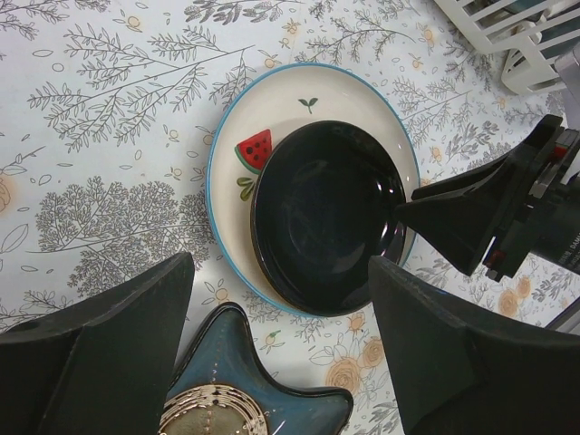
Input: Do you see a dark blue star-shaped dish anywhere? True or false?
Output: true
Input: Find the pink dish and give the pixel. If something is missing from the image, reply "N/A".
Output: N/A
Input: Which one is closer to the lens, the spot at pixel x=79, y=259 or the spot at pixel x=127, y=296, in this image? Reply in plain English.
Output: The closer one is the spot at pixel x=127, y=296.
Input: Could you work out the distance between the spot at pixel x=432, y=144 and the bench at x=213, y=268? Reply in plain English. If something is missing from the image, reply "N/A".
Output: N/A
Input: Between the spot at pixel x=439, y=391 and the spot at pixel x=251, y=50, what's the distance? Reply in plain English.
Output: Approximately 28.4cm.
